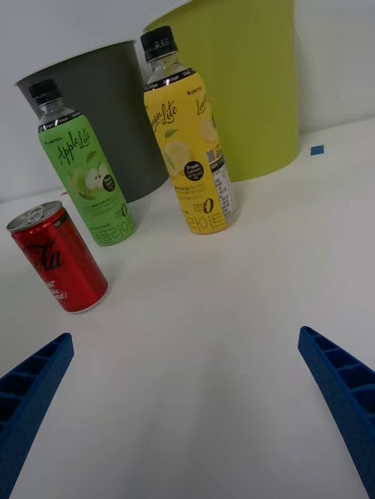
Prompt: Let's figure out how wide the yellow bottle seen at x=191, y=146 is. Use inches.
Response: Roughly 2.4 in.

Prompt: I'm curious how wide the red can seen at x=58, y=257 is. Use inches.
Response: Roughly 2.0 in.

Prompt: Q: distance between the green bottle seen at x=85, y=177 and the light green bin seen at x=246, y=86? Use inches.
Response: Roughly 9.1 in.

